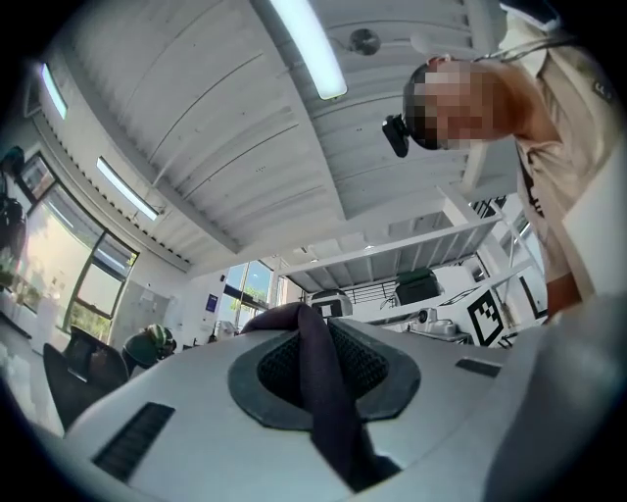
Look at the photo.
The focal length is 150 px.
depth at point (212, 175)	147.5 centimetres
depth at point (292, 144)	131.5 centimetres
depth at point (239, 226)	224.7 centimetres
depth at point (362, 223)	184.4 centimetres
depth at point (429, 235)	88.7 centimetres
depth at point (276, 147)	132.9 centimetres
